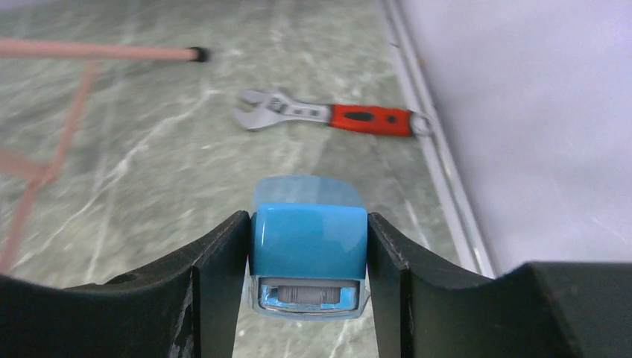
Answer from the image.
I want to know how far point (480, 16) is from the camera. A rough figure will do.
33 centimetres
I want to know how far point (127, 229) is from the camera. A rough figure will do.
38 centimetres
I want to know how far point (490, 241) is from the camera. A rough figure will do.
40 centimetres
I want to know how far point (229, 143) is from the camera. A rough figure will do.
41 centimetres
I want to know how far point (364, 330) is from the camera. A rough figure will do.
35 centimetres
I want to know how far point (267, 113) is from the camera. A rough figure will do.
40 centimetres
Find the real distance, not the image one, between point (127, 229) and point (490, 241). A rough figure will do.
44 centimetres
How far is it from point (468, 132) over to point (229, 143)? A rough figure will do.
30 centimetres
